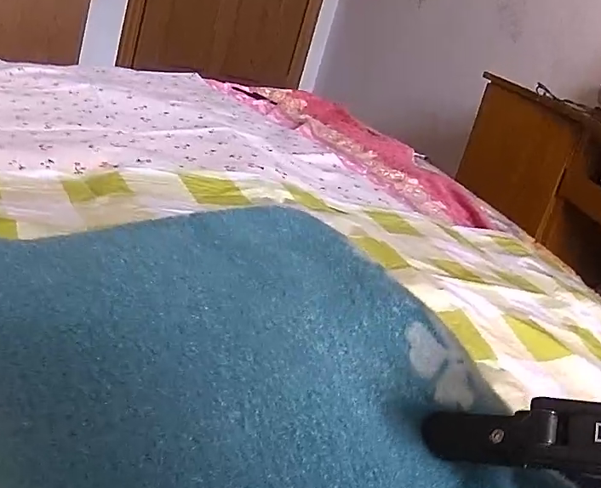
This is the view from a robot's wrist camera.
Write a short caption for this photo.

A teal fleece item lies on a bed covered with patterned sheets in a room with wooden furniture.

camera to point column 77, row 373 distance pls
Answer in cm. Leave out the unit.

19.9

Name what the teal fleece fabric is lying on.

a bed with patterned covers

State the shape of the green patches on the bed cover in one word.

rectangular

